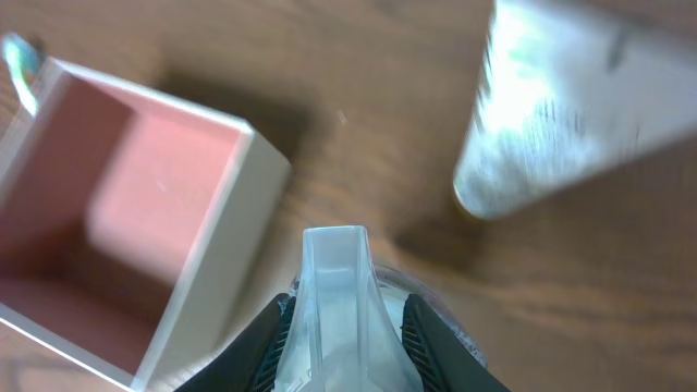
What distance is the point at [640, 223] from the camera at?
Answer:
10.9 inches
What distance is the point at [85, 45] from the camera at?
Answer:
16.0 inches
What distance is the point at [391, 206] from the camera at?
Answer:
12.3 inches
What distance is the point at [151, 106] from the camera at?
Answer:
12.1 inches
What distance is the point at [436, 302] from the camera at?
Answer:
11.4 inches
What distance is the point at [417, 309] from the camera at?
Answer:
3.3 inches
